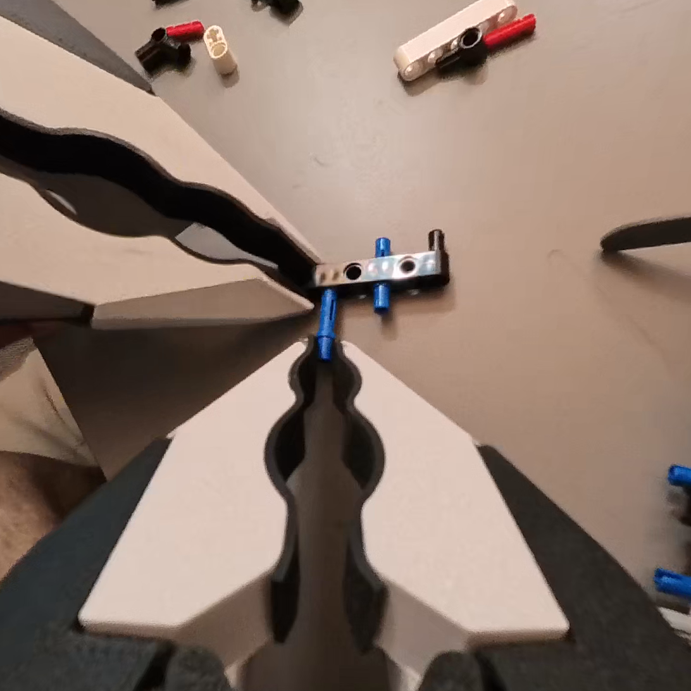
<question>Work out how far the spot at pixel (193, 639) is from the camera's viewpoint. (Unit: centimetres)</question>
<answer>Around 6.0 centimetres.</answer>
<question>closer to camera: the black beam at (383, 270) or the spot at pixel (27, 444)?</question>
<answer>The black beam at (383, 270).</answer>
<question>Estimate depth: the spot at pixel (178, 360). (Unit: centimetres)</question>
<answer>Around 17.0 centimetres.</answer>
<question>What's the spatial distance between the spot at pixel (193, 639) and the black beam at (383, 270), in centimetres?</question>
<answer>Around 11.3 centimetres.</answer>
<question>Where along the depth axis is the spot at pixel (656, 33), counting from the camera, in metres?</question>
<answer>Around 0.162 metres.</answer>
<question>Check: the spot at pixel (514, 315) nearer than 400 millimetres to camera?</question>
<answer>Yes.</answer>
